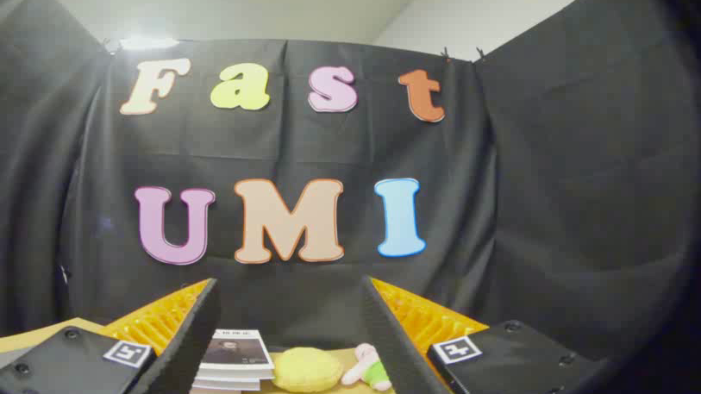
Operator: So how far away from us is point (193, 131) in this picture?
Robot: 91.2 centimeters.
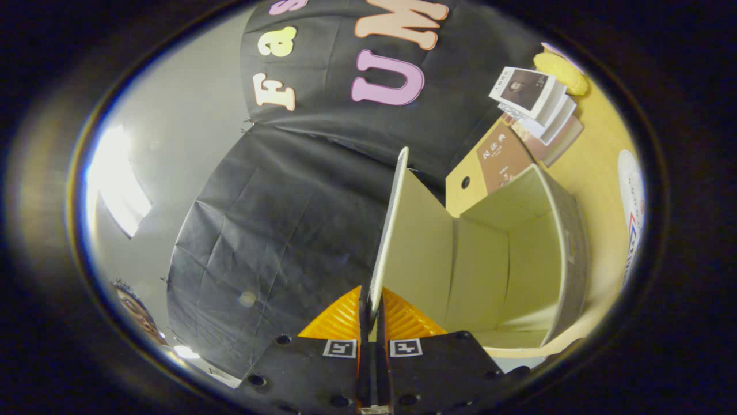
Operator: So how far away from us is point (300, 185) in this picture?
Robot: 92.1 centimeters.
